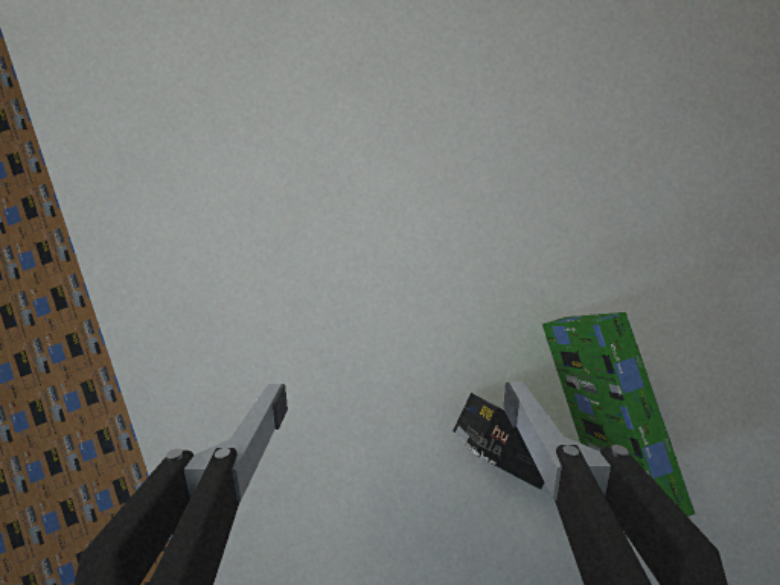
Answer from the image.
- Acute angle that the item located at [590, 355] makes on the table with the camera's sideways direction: 74 degrees
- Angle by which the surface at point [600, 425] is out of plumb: 0 degrees
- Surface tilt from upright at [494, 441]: 90 degrees
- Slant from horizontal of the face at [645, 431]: 0 degrees
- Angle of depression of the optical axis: 83 degrees
